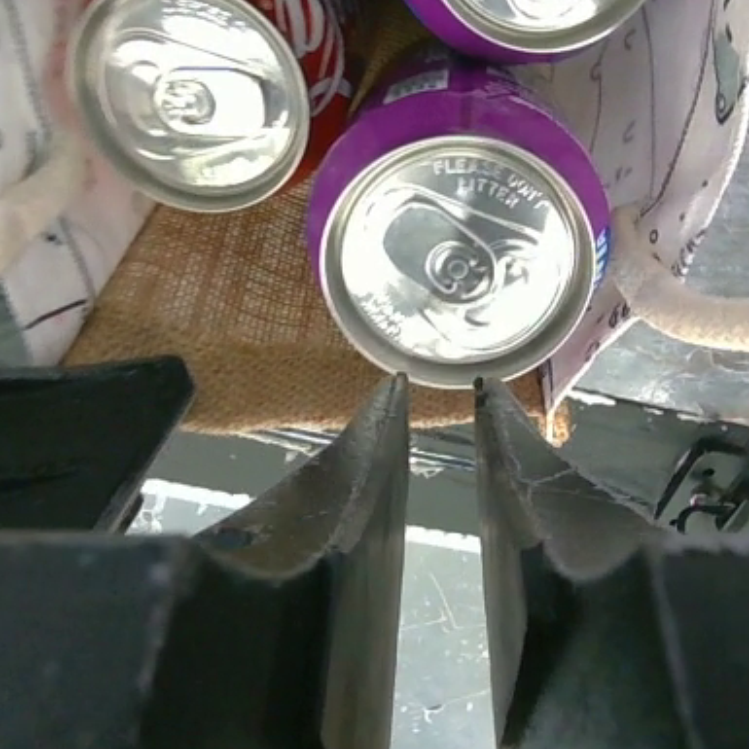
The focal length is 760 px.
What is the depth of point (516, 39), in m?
0.155
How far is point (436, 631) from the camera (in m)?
0.481
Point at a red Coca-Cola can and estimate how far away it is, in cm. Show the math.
Pixel: (211, 72)
Edges: (62, 65), (356, 74)
Size in the image = √((356 - 62)² + (74 - 65)²) = 294 px
Real size ≈ 6.3 cm
Depth = focal length · real size / size in the image = 760 · 6.3 / 294 = 16.3 cm
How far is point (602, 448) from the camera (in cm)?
39.2
